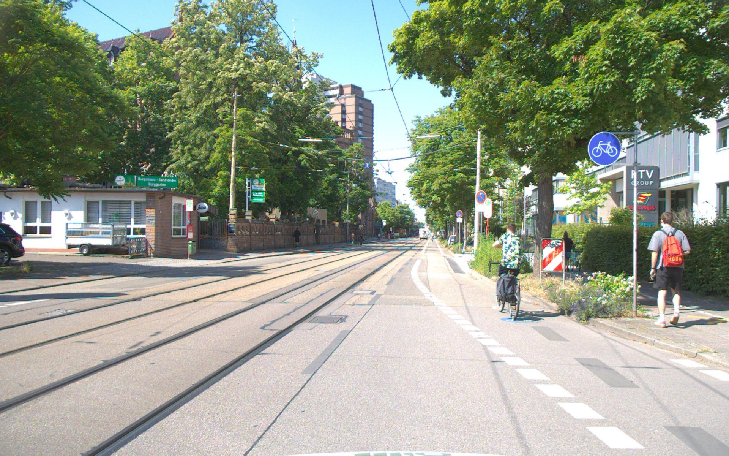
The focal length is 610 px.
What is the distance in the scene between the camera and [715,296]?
46.6 ft

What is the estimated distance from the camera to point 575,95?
11.8 m

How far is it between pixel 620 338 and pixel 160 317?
7.70 meters

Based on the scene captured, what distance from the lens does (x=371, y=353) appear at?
25.3 feet

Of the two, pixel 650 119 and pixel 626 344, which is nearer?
pixel 626 344

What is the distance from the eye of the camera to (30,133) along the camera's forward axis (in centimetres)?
2174

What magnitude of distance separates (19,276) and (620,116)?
18013mm

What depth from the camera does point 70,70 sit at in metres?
19.8

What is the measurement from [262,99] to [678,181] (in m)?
33.9

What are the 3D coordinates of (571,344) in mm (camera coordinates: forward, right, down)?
(8489, 2789, 1585)

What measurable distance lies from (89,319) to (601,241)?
1927 centimetres

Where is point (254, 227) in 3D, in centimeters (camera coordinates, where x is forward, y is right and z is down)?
(4674, -881, 25)

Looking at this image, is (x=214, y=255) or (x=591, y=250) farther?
(x=214, y=255)

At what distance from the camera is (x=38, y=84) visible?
913 inches

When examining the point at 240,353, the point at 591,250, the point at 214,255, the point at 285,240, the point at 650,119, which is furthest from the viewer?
the point at 285,240

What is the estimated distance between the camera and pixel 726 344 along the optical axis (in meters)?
8.40

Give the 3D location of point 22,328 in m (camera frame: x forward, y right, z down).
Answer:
(9.67, -5.49, 1.57)

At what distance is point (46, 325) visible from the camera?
10.1 meters

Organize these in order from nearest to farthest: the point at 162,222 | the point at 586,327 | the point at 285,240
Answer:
the point at 586,327, the point at 162,222, the point at 285,240

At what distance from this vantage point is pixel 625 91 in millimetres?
10911

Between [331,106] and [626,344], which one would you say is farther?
[331,106]

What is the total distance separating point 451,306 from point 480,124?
29.5 feet

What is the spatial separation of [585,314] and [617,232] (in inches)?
460
